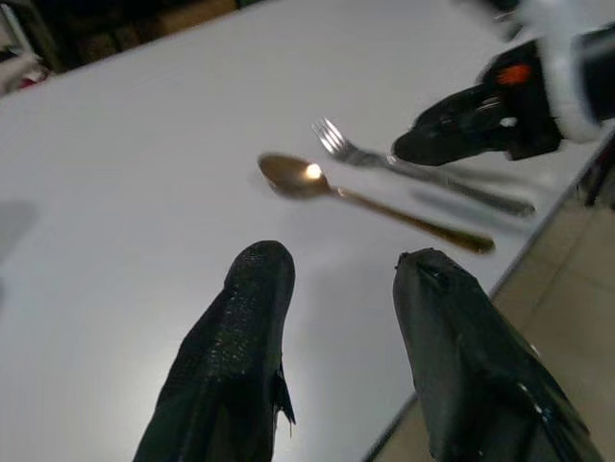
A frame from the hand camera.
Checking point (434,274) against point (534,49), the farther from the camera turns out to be point (534,49).
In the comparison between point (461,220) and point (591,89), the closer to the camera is point (591,89).
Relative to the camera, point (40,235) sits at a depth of 32 cm.
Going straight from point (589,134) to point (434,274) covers 17 cm.
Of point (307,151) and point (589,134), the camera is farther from point (307,151).
